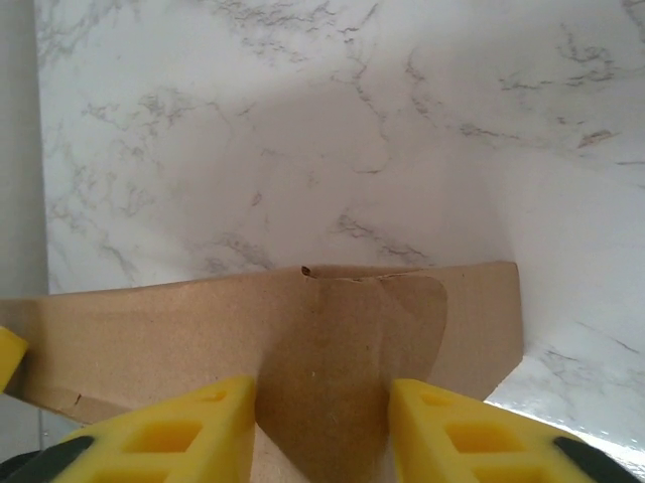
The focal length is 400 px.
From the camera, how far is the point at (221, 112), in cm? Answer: 33.7 centimetres
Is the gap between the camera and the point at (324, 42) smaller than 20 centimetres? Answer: nope
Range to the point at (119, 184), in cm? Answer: 45.3 centimetres
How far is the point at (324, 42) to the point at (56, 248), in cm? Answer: 52.4 centimetres
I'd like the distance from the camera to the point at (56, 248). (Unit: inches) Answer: 22.9 inches
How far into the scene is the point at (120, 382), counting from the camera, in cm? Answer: 13.8 centimetres
